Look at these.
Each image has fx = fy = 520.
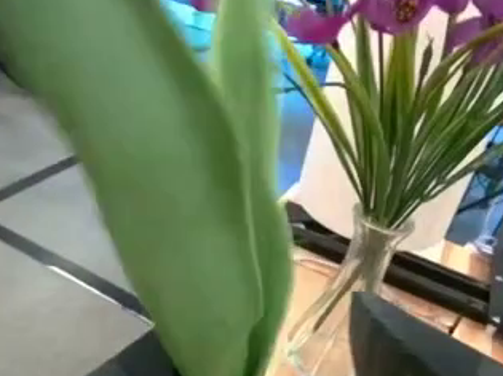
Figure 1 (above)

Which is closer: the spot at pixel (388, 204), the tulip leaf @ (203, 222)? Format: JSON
{"result": "tulip leaf @ (203, 222)"}
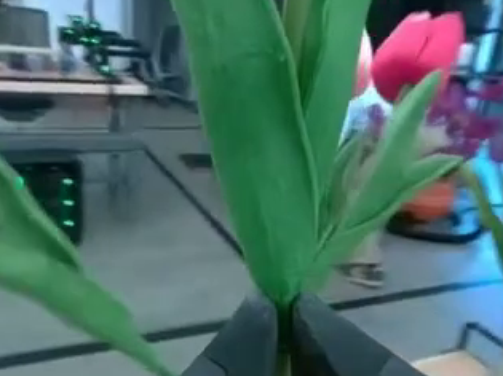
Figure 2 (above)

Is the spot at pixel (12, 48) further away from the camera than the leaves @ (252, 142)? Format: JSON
{"result": true}
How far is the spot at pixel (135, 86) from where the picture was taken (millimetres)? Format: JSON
{"result_mm": 2933}
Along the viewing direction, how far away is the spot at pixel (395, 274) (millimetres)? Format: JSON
{"result_mm": 2966}
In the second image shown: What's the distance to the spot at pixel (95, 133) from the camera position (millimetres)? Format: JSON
{"result_mm": 3110}
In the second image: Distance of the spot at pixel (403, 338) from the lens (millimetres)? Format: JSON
{"result_mm": 2345}
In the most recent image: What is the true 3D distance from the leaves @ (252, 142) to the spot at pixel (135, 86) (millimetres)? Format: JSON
{"result_mm": 2957}
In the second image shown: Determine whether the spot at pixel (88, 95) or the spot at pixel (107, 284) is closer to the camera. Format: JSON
{"result": "spot at pixel (107, 284)"}
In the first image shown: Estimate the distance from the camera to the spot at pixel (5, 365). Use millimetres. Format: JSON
{"result_mm": 1462}
